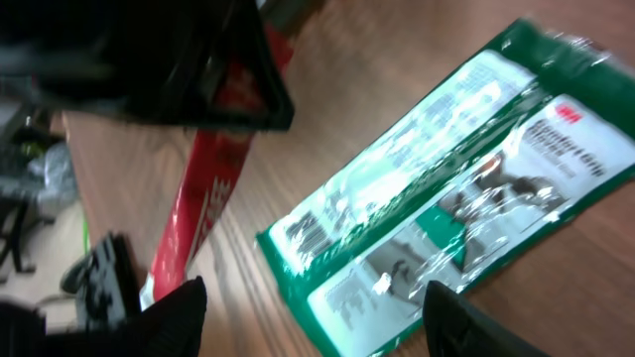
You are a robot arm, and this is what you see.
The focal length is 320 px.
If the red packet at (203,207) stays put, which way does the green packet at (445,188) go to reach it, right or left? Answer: Left
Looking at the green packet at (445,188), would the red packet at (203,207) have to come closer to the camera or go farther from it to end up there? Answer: Farther
